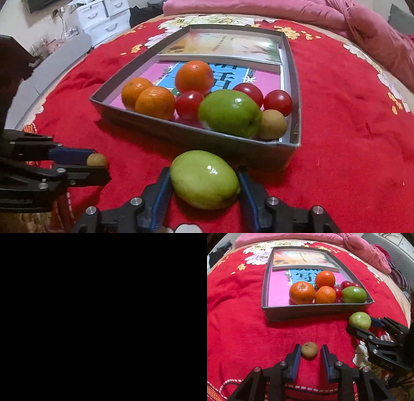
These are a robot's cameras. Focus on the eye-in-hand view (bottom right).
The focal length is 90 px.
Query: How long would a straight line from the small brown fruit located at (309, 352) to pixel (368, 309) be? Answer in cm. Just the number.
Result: 18.5
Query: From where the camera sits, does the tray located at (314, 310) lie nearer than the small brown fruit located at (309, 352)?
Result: No.
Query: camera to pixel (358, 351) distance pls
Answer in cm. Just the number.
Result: 13.5
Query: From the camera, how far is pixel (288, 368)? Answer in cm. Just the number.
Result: 6.7
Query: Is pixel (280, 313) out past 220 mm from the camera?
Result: No.
